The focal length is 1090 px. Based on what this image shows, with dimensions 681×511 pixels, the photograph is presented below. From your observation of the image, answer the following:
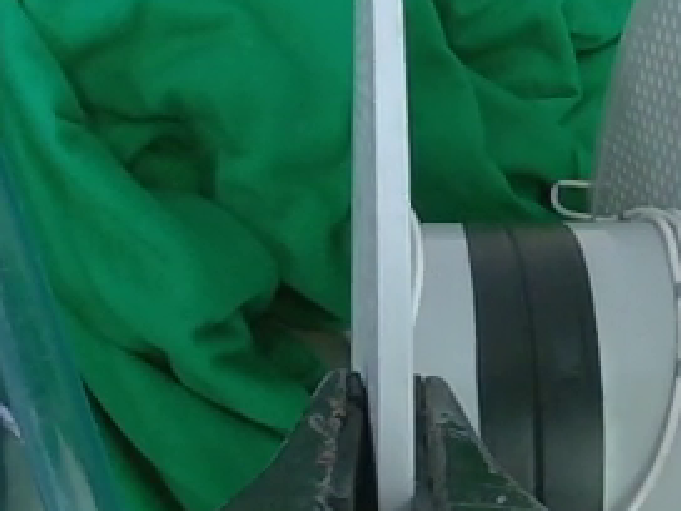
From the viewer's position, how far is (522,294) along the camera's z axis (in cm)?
17.9

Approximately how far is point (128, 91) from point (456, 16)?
0.302ft

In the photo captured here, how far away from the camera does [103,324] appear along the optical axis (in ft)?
0.81

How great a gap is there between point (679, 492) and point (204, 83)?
154mm

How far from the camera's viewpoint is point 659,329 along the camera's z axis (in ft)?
0.58

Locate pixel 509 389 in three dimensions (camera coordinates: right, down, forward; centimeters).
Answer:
(2.7, 2.1, 17.0)

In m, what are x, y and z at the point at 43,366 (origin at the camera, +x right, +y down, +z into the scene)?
(-0.062, 0.023, 0.229)

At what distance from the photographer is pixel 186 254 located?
0.25 metres

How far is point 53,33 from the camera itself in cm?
25.8

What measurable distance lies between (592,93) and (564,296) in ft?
0.46

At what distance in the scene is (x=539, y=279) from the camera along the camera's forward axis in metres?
0.18

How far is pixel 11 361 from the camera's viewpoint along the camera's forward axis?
0.754ft

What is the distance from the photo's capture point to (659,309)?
0.588ft

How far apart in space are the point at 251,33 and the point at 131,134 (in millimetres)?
39

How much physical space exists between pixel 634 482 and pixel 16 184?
0.15 metres

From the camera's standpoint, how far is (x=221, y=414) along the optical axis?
0.878ft

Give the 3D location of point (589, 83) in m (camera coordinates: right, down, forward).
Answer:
(0.071, -0.048, 0.303)
